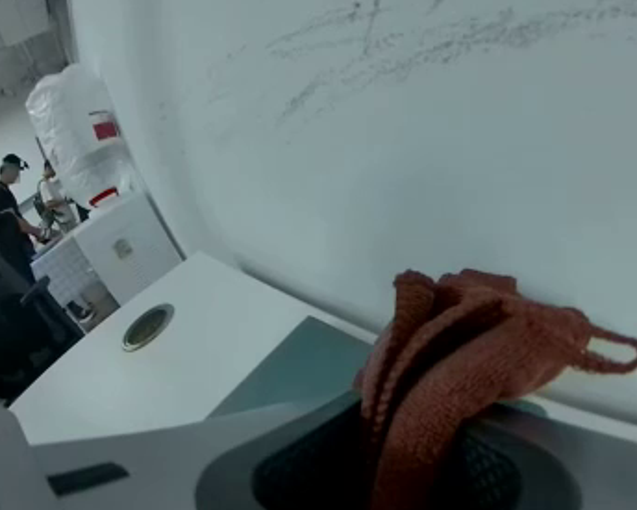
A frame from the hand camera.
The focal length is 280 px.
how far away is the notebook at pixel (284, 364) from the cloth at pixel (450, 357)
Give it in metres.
It comes to 0.111 m.
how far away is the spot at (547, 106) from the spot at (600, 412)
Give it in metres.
It comes to 0.135 m.
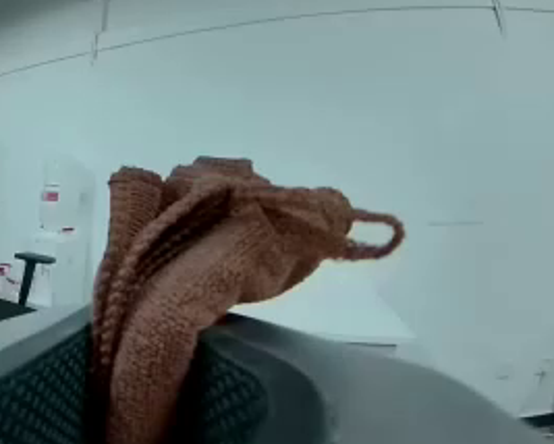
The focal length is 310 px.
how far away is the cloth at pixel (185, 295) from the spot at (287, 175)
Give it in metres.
It comes to 1.591 m.
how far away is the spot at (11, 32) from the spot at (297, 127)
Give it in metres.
It comes to 2.687 m.
